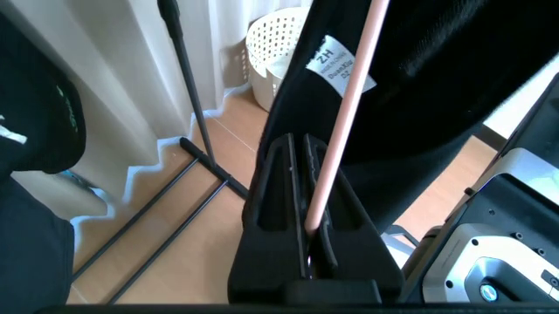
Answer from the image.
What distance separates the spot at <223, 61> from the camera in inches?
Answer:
43.9
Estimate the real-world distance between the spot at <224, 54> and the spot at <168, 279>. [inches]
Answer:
34.5
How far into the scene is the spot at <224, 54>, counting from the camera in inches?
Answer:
42.8
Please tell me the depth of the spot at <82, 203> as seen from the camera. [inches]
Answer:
38.0
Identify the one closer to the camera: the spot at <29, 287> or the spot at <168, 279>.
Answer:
spot at <29, 287>
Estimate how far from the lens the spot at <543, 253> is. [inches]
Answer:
12.9
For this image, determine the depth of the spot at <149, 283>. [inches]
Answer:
41.2
